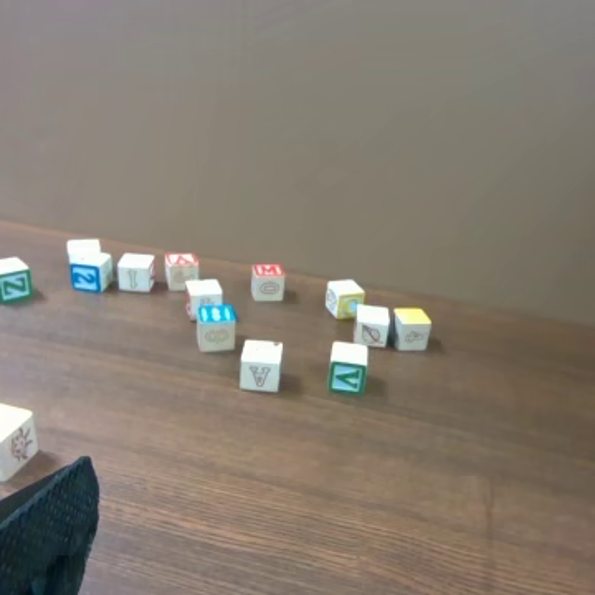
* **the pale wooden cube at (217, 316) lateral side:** Left
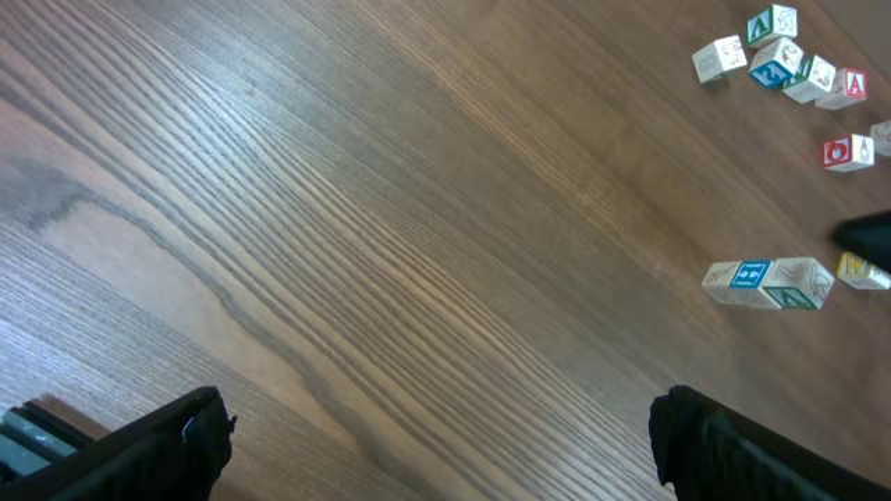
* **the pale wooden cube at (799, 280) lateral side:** Right
